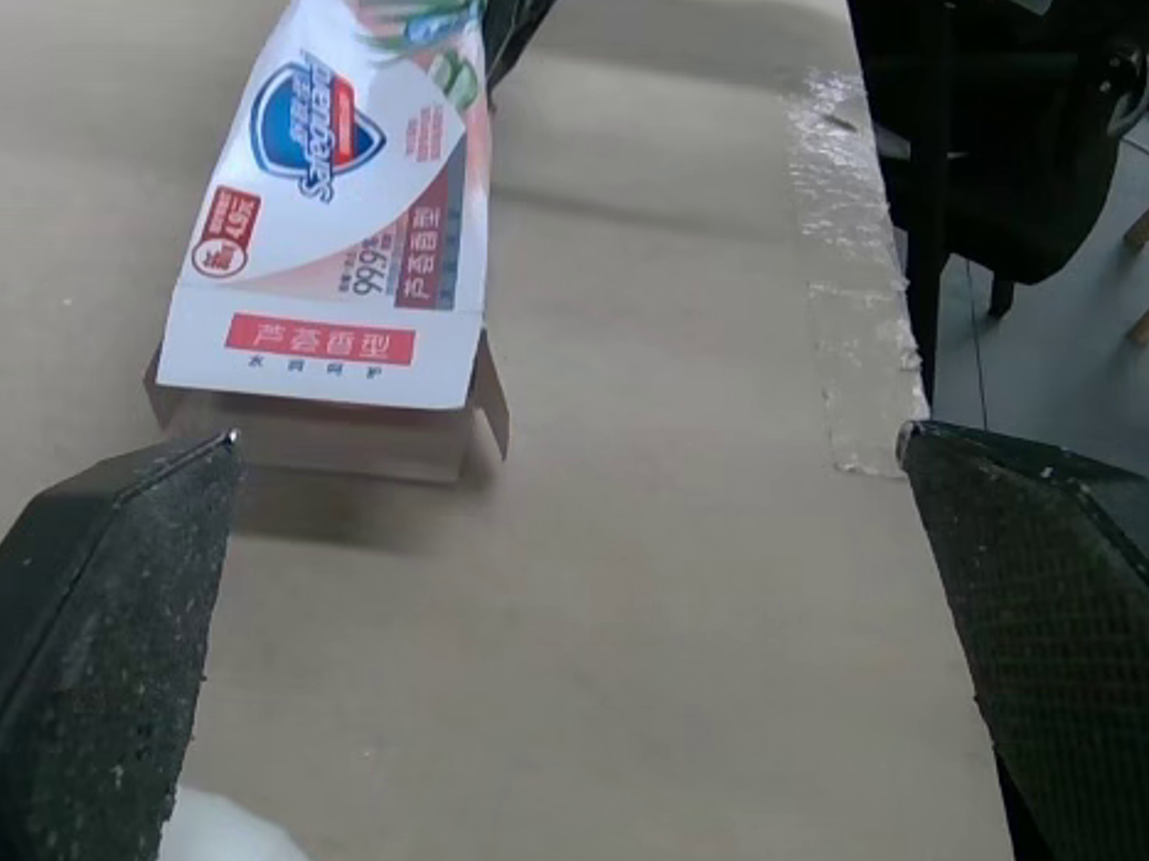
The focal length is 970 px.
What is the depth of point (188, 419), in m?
0.181
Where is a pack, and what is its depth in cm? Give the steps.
Pixel: (340, 202)
Endpoints: (212, 178), (488, 215)
Size in pixels = sqrt((488 - 212)^2 + (215 - 178)^2) = 278 px
True size ≈ 5.7 cm
Depth = focal length * true size / size in pixels = 970 * 5.7 / 278 = 19.9 cm
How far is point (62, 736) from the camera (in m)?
0.062
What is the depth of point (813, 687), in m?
0.173
